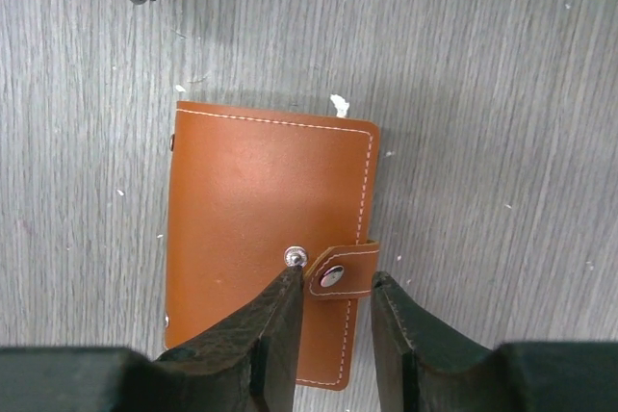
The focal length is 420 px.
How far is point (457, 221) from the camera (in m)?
0.178
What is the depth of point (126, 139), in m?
0.166
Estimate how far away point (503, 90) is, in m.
0.166
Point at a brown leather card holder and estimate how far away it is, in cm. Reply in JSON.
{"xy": [272, 170], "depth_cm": 14.8}
